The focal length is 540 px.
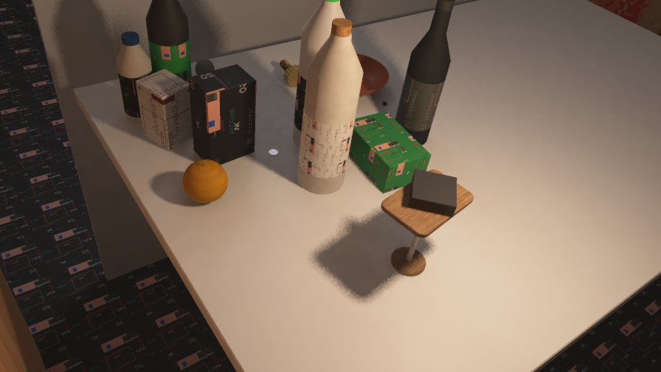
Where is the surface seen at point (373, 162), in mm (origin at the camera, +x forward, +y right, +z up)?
(988, 80, 44)

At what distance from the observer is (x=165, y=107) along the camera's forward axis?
946 millimetres

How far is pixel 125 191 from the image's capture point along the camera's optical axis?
156.5 cm

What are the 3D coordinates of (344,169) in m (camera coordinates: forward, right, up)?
(0.958, 0.024, 0.030)

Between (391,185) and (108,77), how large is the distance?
2.568 feet

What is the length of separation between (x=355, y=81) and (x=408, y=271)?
30.9cm

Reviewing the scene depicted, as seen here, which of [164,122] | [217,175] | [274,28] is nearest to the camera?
[217,175]

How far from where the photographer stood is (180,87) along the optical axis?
3.140ft

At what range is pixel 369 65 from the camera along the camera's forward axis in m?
1.288

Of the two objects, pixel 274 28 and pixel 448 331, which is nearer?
pixel 448 331

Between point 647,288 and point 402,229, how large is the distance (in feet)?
5.063

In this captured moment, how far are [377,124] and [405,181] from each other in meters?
0.127

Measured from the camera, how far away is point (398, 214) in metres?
0.748

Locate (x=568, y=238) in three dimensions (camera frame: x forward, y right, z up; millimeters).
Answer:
(960, 427, -95)

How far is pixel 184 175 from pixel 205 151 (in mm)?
97

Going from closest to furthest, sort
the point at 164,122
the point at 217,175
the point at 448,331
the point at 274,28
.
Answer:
the point at 448,331 < the point at 217,175 < the point at 164,122 < the point at 274,28

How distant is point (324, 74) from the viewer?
2.667 feet

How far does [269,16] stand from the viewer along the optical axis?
1.483 metres

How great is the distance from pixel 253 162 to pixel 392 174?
0.862ft

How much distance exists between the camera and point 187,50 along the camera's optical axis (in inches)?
40.52

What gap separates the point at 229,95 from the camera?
0.907 meters

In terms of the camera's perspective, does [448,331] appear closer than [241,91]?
Yes
